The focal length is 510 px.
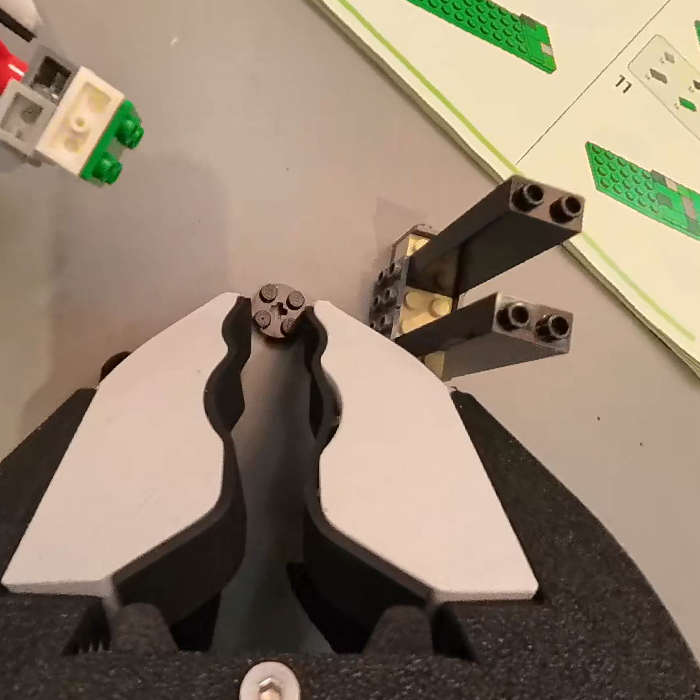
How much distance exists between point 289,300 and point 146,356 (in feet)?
0.174

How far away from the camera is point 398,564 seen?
6.8 cm

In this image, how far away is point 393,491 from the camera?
0.077 metres

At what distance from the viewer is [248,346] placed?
12.4 cm

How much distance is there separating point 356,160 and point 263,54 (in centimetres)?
4.6

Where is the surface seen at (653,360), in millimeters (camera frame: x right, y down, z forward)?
(97, 3, 185)

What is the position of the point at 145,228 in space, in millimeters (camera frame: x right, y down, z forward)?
(-60, -35, 139)

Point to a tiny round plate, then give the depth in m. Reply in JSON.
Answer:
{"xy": [280, 319], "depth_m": 0.143}

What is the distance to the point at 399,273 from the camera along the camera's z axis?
14.6 centimetres

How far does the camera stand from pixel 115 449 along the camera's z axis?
7.7 cm

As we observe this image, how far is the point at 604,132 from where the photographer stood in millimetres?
194

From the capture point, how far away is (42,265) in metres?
0.129

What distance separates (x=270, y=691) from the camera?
2.03 inches
